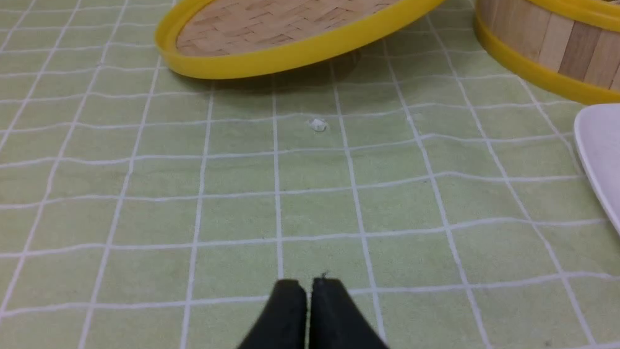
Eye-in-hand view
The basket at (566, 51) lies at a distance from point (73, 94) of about 37.0 cm.
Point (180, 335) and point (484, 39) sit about 34.6 cm from each other.
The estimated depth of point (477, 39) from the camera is 48.5 cm.
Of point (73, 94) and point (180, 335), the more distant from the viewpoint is point (73, 94).
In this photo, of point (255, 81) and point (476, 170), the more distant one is point (255, 81).
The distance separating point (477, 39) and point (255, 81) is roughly 19.6 cm.
